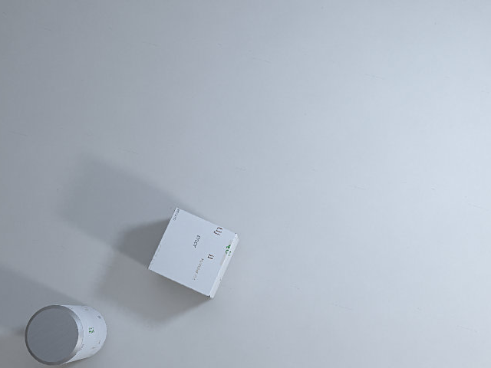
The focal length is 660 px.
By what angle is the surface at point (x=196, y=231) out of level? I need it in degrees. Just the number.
0
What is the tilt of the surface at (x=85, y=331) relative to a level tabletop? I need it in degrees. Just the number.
88
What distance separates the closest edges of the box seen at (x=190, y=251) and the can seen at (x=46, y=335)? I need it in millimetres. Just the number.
89
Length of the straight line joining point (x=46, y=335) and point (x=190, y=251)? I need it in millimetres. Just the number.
189
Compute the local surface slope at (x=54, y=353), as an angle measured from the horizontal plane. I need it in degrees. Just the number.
0
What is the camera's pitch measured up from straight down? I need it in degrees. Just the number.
11
